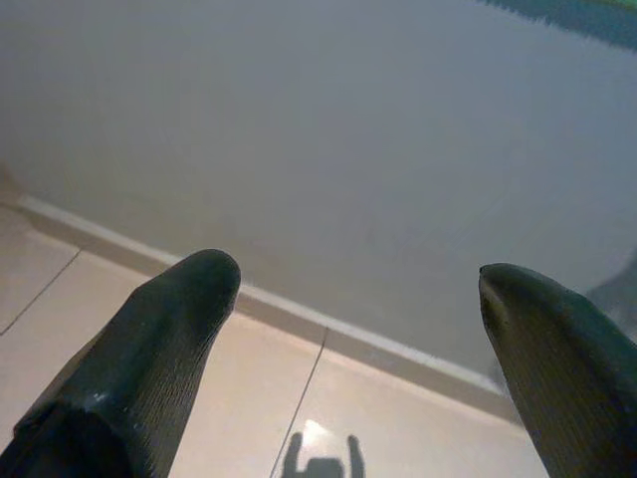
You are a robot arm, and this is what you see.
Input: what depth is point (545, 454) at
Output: 7.6 cm
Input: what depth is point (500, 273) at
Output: 9.2 cm
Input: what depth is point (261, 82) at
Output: 41.8 cm
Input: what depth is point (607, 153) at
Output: 30.1 cm
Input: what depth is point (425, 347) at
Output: 67.0 cm
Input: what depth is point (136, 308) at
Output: 7.0 cm
